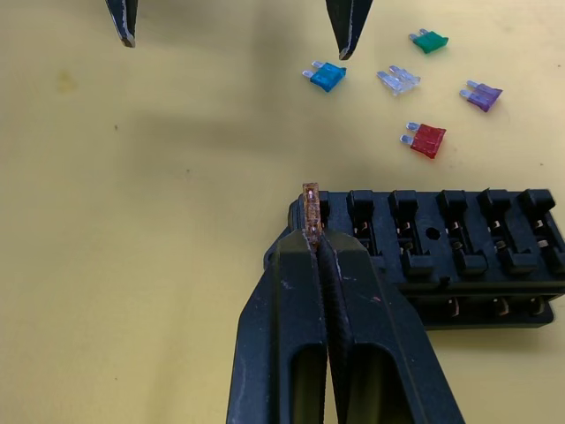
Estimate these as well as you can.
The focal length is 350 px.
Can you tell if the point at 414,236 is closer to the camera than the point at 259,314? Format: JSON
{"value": false}

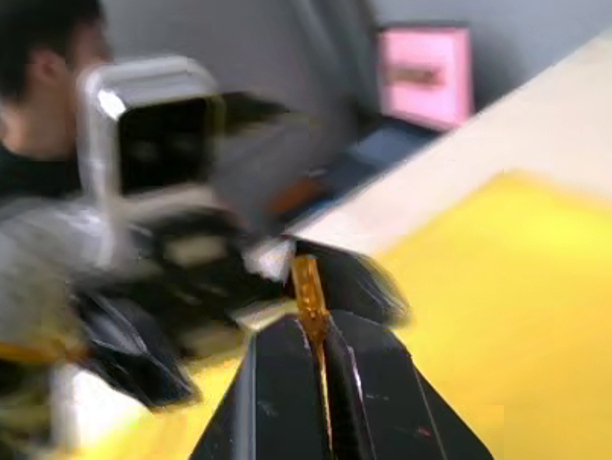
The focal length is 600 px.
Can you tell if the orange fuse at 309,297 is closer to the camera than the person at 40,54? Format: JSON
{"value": true}

